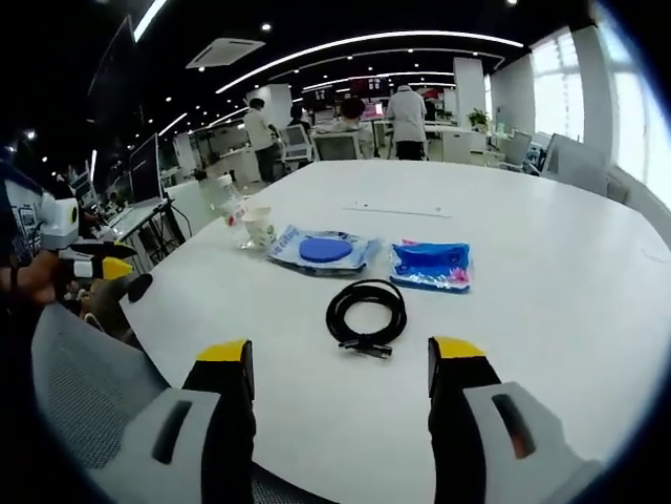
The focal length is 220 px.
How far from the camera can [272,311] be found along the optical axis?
12.63 inches

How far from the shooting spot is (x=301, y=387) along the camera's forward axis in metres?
0.213

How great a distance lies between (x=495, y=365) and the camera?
0.185m

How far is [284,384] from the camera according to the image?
0.218m

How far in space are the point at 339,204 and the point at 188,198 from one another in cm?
186.5

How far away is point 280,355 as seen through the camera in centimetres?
25.4

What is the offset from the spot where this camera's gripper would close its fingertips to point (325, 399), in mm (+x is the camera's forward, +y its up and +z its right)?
(72, -107, -25)

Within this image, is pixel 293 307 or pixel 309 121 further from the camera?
pixel 309 121

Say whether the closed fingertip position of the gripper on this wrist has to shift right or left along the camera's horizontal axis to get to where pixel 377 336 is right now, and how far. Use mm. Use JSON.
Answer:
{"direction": "right", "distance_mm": 36}

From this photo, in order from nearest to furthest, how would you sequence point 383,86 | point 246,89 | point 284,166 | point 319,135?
point 319,135 → point 383,86 → point 284,166 → point 246,89

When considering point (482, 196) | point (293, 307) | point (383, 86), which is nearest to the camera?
point (293, 307)

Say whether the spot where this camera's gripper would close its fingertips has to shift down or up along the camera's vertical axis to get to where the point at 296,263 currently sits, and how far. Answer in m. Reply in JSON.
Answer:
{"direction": "up", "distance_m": 0.030}

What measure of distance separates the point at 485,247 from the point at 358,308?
0.930 ft

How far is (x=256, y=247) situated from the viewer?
476mm

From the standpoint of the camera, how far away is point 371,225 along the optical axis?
0.503m

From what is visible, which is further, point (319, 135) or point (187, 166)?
point (187, 166)

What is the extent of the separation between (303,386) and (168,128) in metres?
7.191

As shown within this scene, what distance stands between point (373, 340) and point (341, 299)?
9.0 cm

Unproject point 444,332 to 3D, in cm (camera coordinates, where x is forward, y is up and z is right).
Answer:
(24.6, -10.6, 13.4)

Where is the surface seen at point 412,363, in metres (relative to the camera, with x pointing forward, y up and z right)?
(0.220, -0.132, 0.084)

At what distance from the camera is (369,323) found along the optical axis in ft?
0.918

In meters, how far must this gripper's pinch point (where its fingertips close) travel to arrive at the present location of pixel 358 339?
0.130

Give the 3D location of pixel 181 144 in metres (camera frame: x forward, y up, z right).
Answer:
(4.592, 2.941, -4.417)

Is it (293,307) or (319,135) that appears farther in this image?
(319,135)

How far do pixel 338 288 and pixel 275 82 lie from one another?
6.592 meters

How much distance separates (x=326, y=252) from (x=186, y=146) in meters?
6.688

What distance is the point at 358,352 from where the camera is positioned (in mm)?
247
